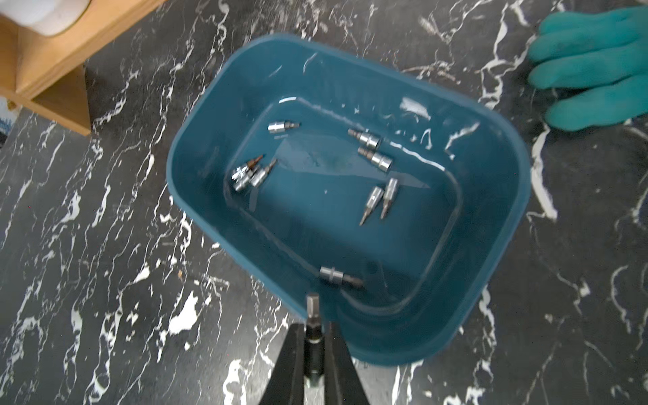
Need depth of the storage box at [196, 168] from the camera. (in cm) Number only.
21.8
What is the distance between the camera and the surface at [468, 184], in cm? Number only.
18.0
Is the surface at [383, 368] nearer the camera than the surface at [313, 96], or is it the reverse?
surface at [383, 368]
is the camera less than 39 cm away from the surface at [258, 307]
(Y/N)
Y.
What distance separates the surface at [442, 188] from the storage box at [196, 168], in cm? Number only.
22.5
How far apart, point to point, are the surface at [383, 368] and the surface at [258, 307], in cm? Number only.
11.7
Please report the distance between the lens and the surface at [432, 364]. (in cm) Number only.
17.0
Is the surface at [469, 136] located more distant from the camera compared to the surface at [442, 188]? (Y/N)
N.
